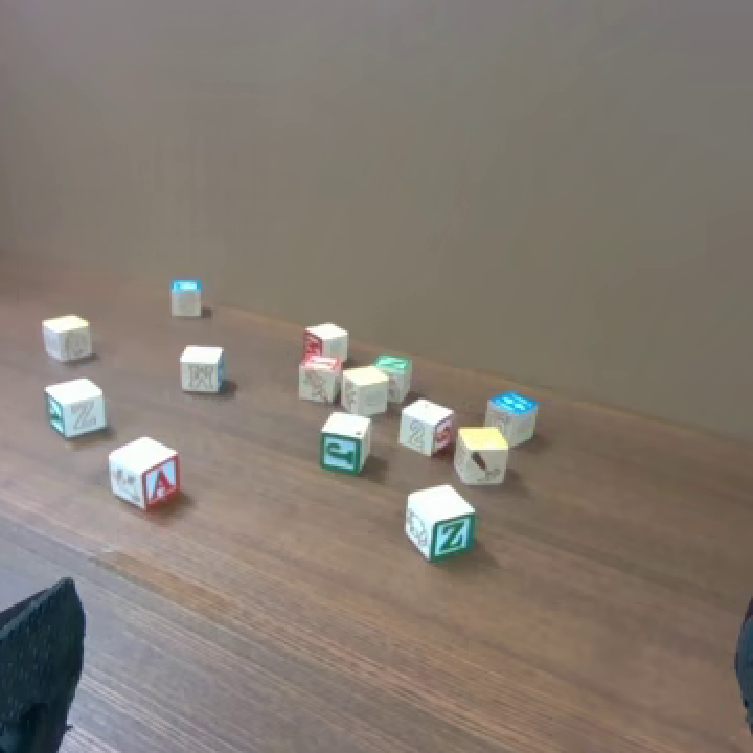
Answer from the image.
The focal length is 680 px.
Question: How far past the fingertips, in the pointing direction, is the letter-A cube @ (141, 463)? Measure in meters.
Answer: 0.281

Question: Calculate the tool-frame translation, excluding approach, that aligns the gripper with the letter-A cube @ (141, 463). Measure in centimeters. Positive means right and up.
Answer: -16.8, -15.0

